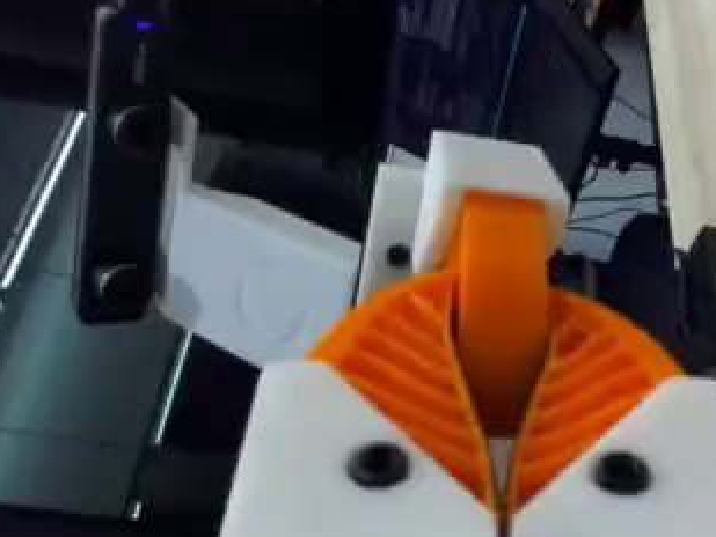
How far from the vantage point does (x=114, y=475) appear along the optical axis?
11.329 feet

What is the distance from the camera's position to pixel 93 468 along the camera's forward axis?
135.37 inches

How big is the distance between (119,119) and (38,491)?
3300 millimetres

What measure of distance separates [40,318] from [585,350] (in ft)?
12.13

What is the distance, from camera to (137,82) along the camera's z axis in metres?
0.33

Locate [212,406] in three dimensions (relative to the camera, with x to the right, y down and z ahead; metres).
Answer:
(-0.600, 0.579, 3.735)

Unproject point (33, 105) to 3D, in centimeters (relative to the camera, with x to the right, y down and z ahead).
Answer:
(-120.6, -62.2, 338.5)

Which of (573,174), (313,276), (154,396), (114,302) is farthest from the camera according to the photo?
(154,396)

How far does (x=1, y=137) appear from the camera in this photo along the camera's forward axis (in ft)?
11.87

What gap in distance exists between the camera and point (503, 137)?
3.864ft

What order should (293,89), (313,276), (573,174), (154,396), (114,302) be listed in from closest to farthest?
1. (313,276)
2. (114,302)
3. (573,174)
4. (293,89)
5. (154,396)

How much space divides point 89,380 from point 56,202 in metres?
0.81

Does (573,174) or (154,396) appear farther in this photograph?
(154,396)

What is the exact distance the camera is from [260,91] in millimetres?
3192

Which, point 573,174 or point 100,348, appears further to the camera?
point 100,348

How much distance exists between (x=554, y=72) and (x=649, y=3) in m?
0.31

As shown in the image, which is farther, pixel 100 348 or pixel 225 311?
pixel 100 348

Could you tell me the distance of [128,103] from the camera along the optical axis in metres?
0.33

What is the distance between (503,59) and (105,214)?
2.878ft

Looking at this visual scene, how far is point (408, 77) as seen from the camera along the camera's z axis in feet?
4.05

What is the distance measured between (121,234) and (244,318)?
0.06 metres

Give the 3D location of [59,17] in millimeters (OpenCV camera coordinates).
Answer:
(-1086, -931, 3278)

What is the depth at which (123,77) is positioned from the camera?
32.6cm
